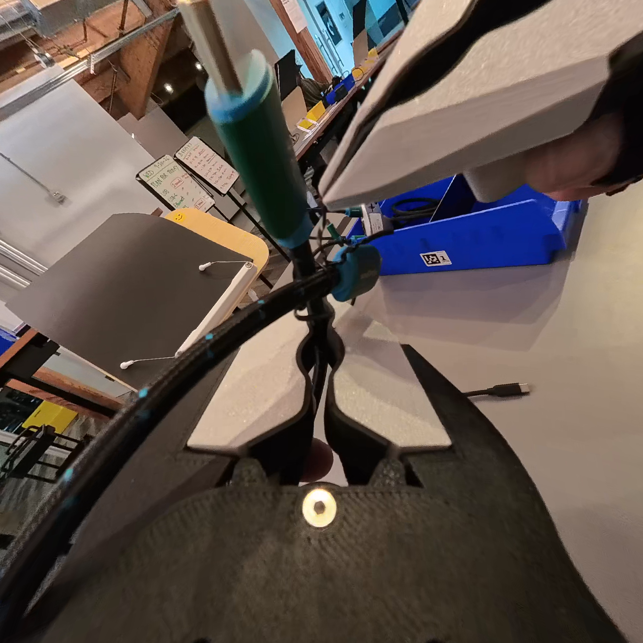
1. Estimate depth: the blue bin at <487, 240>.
~33.2 centimeters
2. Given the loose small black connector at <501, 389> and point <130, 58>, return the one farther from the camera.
Point <130, 58>
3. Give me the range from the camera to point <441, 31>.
~6.8 centimeters
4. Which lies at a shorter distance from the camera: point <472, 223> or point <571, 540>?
Point <571, 540>
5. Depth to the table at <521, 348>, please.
~28.8 centimeters
